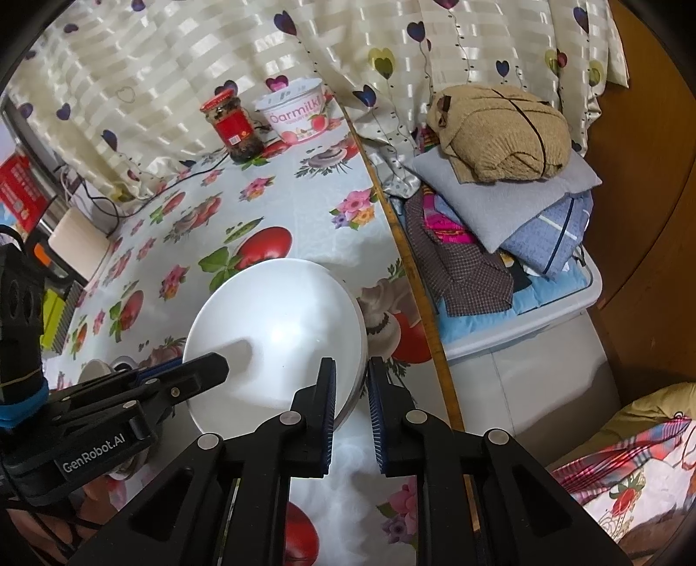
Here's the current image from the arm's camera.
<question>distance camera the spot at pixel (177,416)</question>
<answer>19.1cm</answer>
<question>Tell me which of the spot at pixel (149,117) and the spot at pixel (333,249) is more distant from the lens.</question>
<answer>the spot at pixel (149,117)</answer>
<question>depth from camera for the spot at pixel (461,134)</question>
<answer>36.3cm</answer>
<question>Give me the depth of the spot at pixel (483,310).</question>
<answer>44.5cm</answer>
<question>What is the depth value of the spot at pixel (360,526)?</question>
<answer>11.8cm</answer>
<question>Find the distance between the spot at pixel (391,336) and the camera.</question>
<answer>17.4cm</answer>
